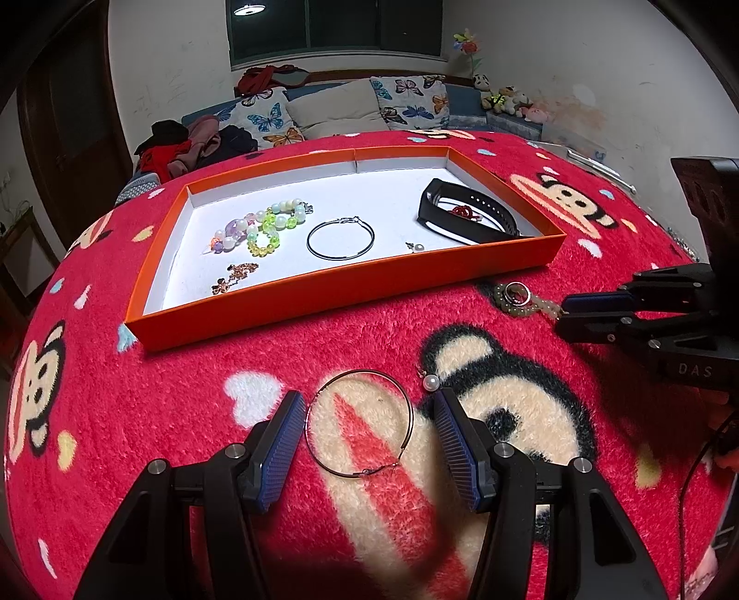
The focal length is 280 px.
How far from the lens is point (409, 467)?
0.106 meters

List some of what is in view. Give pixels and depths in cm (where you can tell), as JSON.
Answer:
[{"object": "red cartoon blanket", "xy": [462, 323], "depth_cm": 15.4}, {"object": "gold hoop earring", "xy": [359, 423]}, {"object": "loose pearl earring", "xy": [432, 382], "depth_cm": 12.6}]

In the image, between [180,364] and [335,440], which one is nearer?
[335,440]

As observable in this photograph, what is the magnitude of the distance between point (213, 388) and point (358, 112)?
72.18 inches

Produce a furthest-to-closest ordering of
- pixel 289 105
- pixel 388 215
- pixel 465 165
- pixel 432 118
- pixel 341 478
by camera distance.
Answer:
1. pixel 432 118
2. pixel 289 105
3. pixel 465 165
4. pixel 388 215
5. pixel 341 478

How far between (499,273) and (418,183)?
0.467 feet

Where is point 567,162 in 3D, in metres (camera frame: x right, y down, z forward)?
(0.403, -0.323, 0.406)

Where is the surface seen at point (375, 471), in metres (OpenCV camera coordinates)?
(0.002, 0.061, 0.105)

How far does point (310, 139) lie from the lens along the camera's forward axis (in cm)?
136.7

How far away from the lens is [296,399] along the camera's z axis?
109 millimetres

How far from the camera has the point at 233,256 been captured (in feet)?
0.617

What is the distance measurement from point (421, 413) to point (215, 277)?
15.8 centimetres

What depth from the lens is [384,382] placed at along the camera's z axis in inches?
5.17

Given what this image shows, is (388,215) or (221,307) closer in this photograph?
(221,307)

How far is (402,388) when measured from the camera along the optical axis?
129mm

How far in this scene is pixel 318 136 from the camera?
1352mm

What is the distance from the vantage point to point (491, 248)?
0.153 meters

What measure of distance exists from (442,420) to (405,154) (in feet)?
0.923
